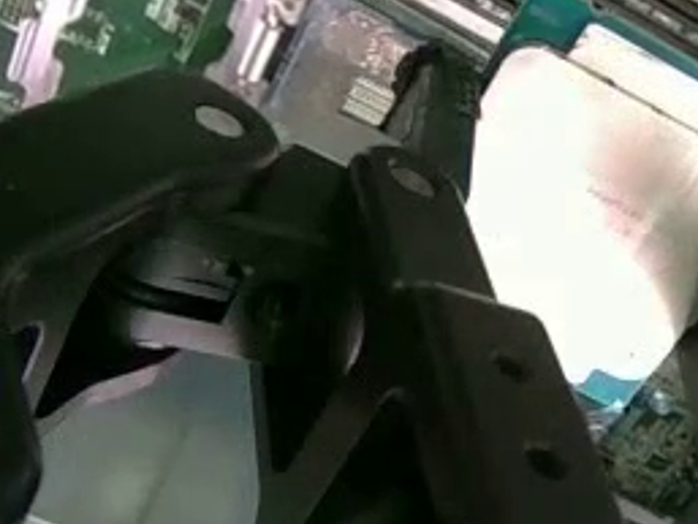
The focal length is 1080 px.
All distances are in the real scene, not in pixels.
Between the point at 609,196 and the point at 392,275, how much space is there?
0.06 meters

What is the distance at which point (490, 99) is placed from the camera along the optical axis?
14.0 cm

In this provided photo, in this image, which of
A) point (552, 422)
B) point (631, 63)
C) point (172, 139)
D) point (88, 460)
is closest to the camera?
point (552, 422)

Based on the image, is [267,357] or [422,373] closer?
[422,373]

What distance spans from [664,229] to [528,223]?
19 millimetres

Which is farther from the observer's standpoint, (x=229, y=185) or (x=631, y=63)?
(x=631, y=63)

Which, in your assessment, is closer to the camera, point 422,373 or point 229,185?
point 422,373

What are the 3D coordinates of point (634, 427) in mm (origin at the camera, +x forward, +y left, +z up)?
(361, -98, -57)

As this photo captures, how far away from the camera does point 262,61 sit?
305 millimetres

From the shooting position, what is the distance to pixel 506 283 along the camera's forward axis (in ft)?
0.50

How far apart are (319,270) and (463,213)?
1.6 cm

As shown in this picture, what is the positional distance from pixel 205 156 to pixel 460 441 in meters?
0.04

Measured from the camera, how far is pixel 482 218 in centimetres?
14.8

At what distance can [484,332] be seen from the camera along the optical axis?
0.09 m

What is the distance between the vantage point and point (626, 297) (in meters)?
0.15

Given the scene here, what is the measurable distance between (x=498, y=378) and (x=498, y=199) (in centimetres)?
6.4

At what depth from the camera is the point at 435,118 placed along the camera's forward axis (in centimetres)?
13.4

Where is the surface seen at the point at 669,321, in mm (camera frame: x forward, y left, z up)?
(152, -47, -9)

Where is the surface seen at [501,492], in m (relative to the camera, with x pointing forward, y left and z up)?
(0.074, -0.011, -0.016)

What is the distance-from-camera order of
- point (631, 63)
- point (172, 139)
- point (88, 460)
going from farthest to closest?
1. point (88, 460)
2. point (631, 63)
3. point (172, 139)

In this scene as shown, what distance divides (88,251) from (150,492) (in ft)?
0.70

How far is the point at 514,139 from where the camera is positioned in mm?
142

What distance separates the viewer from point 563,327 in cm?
15.4
